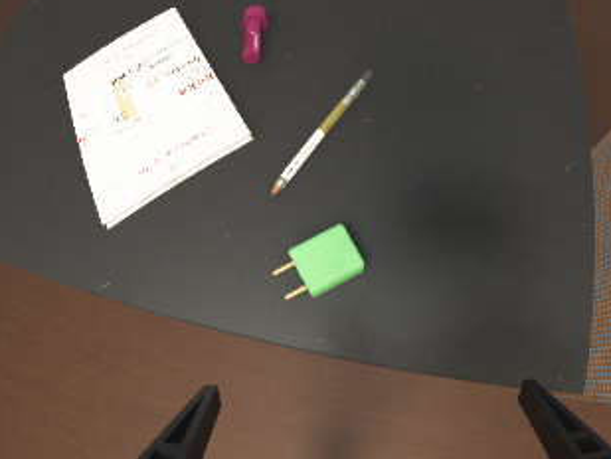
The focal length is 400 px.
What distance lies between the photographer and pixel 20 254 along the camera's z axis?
0.318 metres

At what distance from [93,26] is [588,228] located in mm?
573

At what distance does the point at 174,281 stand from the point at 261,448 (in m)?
0.980

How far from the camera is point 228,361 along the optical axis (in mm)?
1158

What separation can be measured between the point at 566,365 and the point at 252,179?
0.284 m

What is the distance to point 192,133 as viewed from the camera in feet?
1.057

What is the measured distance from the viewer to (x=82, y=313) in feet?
4.114

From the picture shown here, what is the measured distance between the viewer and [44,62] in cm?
40.2

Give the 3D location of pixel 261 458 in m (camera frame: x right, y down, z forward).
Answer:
(-0.142, 0.674, 1.053)

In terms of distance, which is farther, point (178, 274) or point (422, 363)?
point (178, 274)

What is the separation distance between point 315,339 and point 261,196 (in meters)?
0.115

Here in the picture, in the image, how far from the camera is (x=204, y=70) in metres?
0.345

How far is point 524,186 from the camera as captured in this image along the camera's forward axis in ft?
0.951

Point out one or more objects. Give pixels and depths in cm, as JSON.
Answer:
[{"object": "bolt", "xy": [254, 24], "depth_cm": 34.5}, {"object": "plug", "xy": [323, 262], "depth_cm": 26.3}, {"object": "book", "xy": [149, 115], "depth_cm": 33.5}, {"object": "pencil", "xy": [321, 133], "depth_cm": 31.3}]

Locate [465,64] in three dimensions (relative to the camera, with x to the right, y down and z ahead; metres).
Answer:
(0.147, -0.158, 0.334)

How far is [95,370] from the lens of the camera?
3.886 feet
